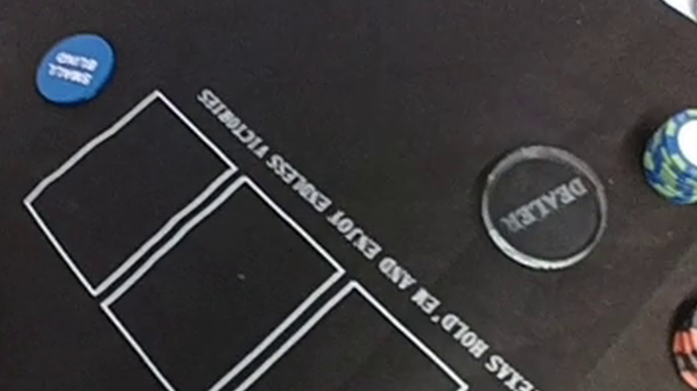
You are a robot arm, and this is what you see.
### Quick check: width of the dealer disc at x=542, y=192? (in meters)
0.061 meters.

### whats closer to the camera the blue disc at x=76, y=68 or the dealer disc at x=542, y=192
The dealer disc.

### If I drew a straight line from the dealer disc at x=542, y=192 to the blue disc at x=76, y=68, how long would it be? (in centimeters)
26.8 centimeters.

